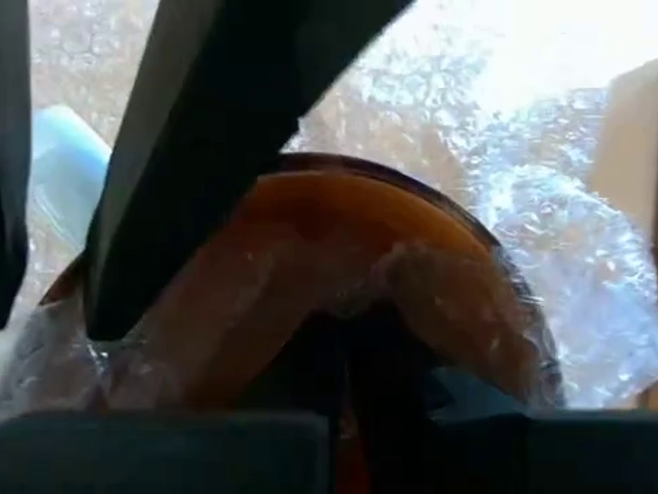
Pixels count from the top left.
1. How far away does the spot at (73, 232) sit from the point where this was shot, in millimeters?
I'd say 126 millimeters.
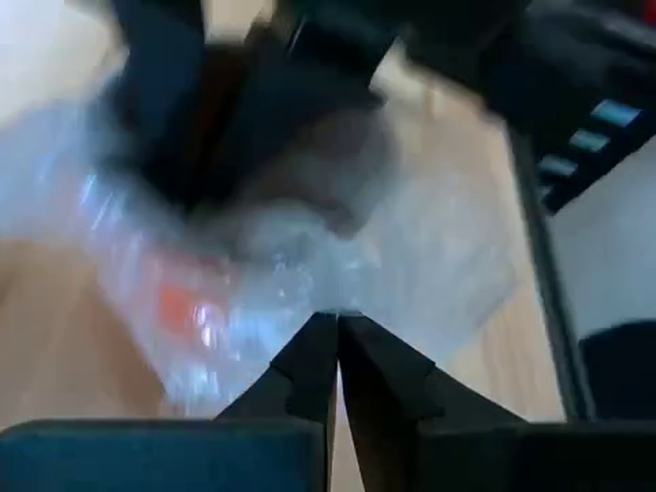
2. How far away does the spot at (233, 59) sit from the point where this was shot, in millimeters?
I'd say 116 millimeters.
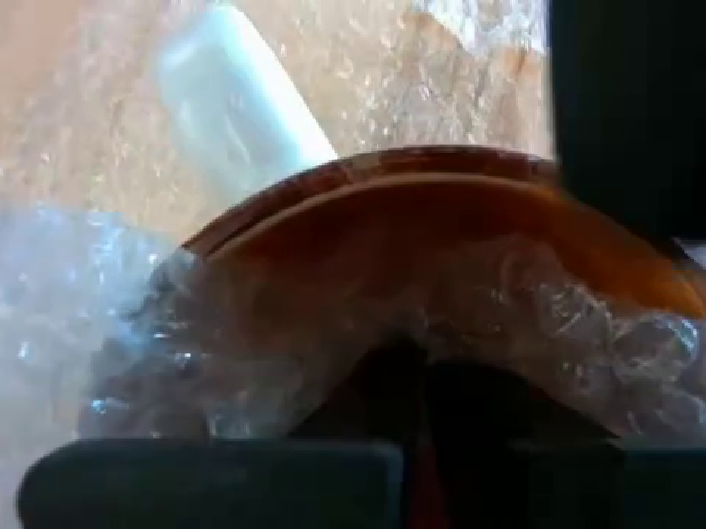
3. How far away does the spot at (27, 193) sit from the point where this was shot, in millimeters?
I'd say 169 millimeters.
